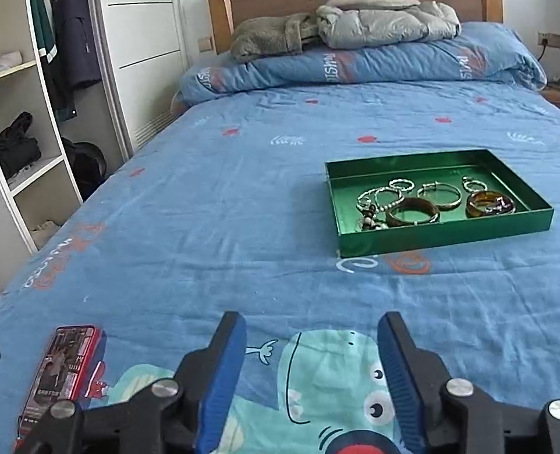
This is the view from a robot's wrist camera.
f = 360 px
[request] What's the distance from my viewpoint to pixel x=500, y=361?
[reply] 26.0 cm.
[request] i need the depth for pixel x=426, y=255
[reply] 39.3 cm.
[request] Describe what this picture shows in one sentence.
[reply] A robot gripper is held over a bed with a blue patterned cover, on which there is a shiny green tray of bracelets and bangles, with a red-edged object at the lower left and folded bedding at the far end.
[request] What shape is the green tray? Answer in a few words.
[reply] Rectangular, with low sides
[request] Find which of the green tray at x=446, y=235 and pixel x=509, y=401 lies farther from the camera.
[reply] The green tray at x=446, y=235.
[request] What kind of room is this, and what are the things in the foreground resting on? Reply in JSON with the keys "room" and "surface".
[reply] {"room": "bedroom", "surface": "bed with a blue patterned cover"}
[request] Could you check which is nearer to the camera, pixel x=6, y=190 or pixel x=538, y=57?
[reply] Pixel x=6, y=190.
